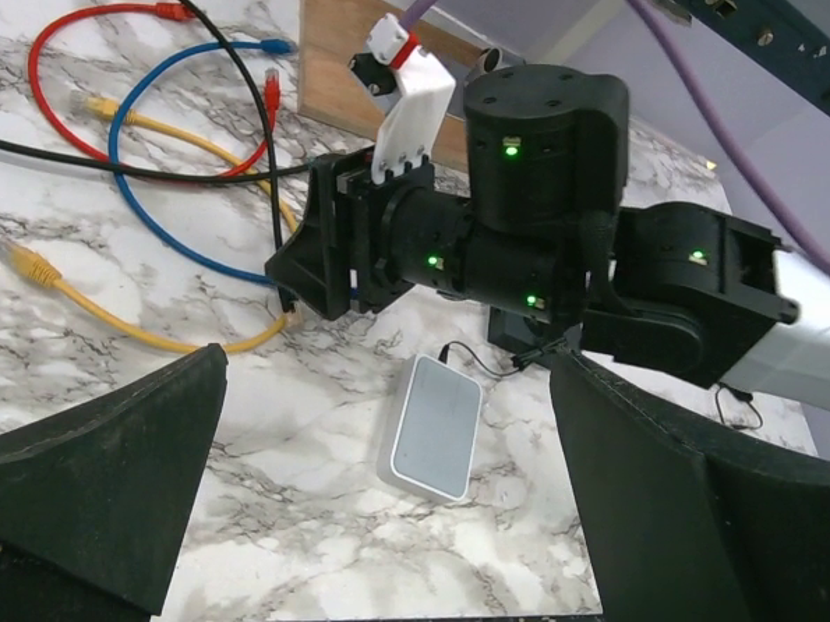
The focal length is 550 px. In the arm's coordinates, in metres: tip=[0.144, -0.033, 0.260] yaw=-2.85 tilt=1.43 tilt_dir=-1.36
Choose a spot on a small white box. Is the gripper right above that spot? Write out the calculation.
Small white box: pixel (430, 433)
Spot straight below the gripper: (196, 502)
Offset right in the picture ≈ 0.158 m
Offset up in the picture ≈ 0.061 m
Picture right, in the arm's axes = (cos(yaw), sin(yaw)) = (cos(-2.85), sin(-2.85)) = (-0.958, -0.287)
Picture up, in the arm's axes = (-sin(yaw), cos(yaw)) = (0.287, -0.958)
Move = offset right × picture right + offset up × picture up = 0.158 × (-0.958, -0.287) + 0.061 × (0.287, -0.958) = (-0.134, -0.104) m
Target = tip + move = (0.144, -0.033) + (-0.134, -0.104) = (0.010, -0.137) m
Distance to move = √((-0.134)² + (-0.104)²) = 0.170 m
Lined up (within 0.02 m)? 0.170 ≥ 0.02, so no
